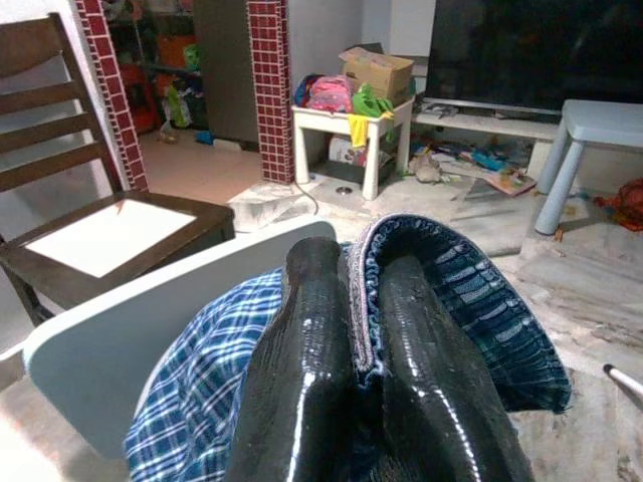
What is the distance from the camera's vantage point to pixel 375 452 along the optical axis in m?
0.06

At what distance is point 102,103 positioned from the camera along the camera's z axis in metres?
1.14

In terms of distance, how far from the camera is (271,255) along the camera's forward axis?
0.53m

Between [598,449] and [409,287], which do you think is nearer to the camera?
[409,287]

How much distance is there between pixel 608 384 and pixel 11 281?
4.973 feet

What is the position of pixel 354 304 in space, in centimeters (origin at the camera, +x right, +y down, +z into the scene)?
(0.5, 1.1, 6.8)

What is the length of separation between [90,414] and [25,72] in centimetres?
93.3

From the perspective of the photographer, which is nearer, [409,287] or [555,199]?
[409,287]

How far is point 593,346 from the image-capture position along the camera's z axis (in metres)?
1.17

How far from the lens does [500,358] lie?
4.41 inches

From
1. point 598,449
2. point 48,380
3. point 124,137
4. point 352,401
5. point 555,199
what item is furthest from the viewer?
point 555,199

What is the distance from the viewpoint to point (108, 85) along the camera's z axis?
1137 mm

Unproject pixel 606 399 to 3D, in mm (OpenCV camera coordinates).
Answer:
(716, 409, 1029)

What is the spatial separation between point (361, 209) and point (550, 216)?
78.2 cm

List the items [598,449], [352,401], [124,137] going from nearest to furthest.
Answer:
[352,401], [598,449], [124,137]

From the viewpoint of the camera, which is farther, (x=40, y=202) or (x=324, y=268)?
(x=40, y=202)

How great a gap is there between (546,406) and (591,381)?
120.6 cm

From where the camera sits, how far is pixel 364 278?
0.232ft

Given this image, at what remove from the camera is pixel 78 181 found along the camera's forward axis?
1.13m

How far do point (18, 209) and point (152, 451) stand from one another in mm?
993

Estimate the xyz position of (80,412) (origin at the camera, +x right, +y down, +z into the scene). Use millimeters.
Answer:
(-251, 178, 413)

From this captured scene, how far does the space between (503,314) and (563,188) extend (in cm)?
173.3

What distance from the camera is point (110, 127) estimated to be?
1.17 meters
